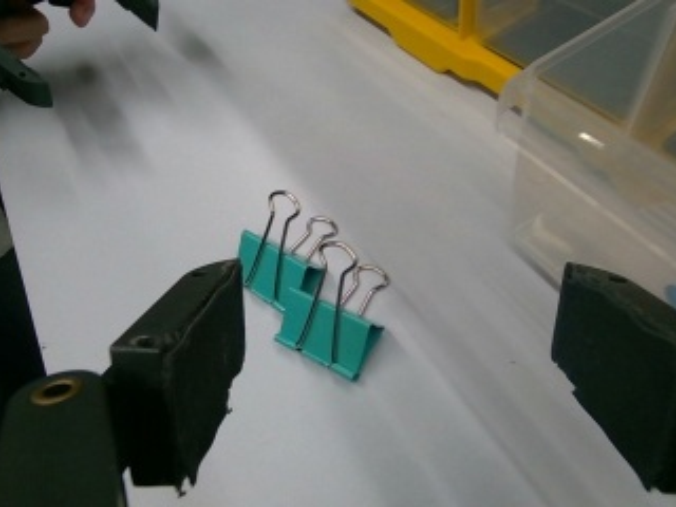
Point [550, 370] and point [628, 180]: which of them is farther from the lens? Point [550, 370].
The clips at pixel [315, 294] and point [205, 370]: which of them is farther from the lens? The clips at pixel [315, 294].
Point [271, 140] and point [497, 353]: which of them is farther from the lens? Point [271, 140].
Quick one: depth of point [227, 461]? 18.8 centimetres.
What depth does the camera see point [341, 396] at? 19.5 centimetres.
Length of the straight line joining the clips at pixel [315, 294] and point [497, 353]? 8.1 centimetres.
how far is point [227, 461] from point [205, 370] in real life 12.9 centimetres.
